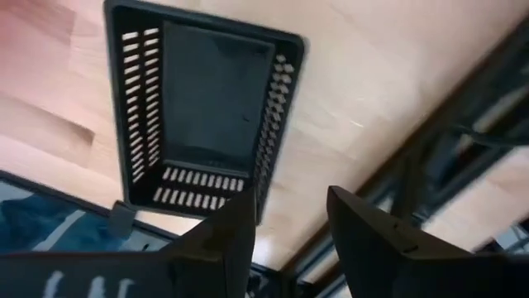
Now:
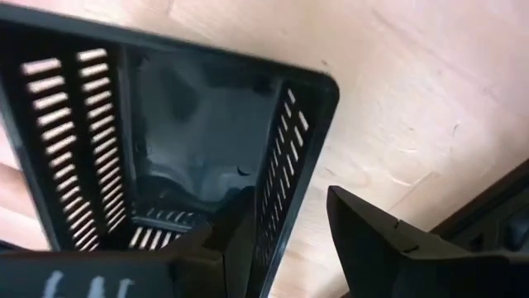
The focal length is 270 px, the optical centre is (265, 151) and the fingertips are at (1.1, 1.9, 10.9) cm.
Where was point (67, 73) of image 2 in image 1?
[139, 42]
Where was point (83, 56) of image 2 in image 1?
[148, 32]
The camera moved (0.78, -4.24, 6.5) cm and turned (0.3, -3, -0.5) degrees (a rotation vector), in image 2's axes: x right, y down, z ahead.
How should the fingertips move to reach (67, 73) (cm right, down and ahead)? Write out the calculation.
Same point in image 1: (139, 42)
Lens distortion: small
Corrected for the turn = (139, 42) rotated by (-0.3, 3, 0.5) degrees = (157, 45)
Parallax in x = 157 - 67 = 90 px
Pixels from centre = 157 - 265 = -108 px
Depth = (focal length * move right - pixels from centre * move ahead) / parallax = (270 * 0.78 - (-108) * 6.5) / 90 = (210.6 - (-702)) / 90 = 912.6 / 90 = 10.1 cm
Right of the camera = (x - centre x) * depth / focal length = (67 - 265) * 10.1 / 270 = -7.4 cm
Down from the camera = (y - centre y) * depth / focal length = (73 - 151) * 10.1 / 270 = -2.9 cm
Offset = (right, down, depth) - fingertips = (-7.4, -2.9, 10.1) - (1.1, 1.9, 10.9) = (-8.5, -4.8, -0.8) cm
Between the fingers? no
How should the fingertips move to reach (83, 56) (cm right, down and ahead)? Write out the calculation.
Same point in image 1: (148, 32)
Lens distortion: small
Corrected for the turn = (148, 32) rotated by (-0.3, 3, 0.5) degrees = (166, 35)
Parallax in x = 166 - 83 = 83 px
Pixels from centre = 166 - 265 = -99 px
Depth = (focal length * move right - pixels from centre * move ahead) / parallax = (270 * 0.78 - (-99) * 6.5) / 83 = (210.6 - (-643.5)) / 83 = 854.1 / 83 = 10.3 cm
Right of the camera ≈ -7.1 cm
Down from the camera ≈ -3.7 cm
Offset = (right, down, depth) - fingertips = (-7.1, -3.7, 10.3) - (1.1, 1.9, 10.9) = (-8.2, -5.6, -0.6) cm
Between the fingers? no
